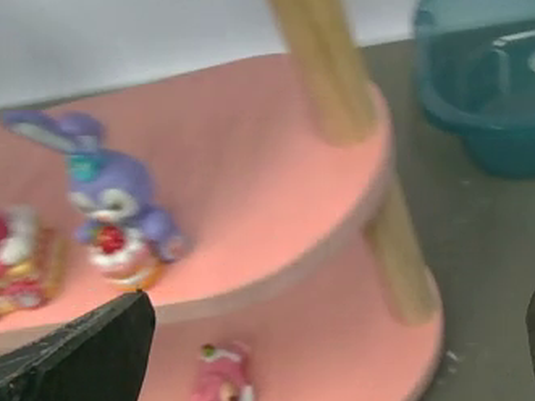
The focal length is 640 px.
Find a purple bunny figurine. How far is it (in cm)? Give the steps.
Position in the image: (131, 236)
Edges: (55, 116), (158, 275)
Apparent size = sqrt((158 - 55)^2 + (275 - 116)^2) = 189 px
Physical size ≈ 7.9 cm
Depth = focal length * physical size / apparent size = 640 * 7.9 / 189 = 26.8 cm
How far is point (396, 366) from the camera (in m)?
0.41
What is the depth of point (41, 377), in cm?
9.5
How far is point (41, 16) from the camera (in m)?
0.79
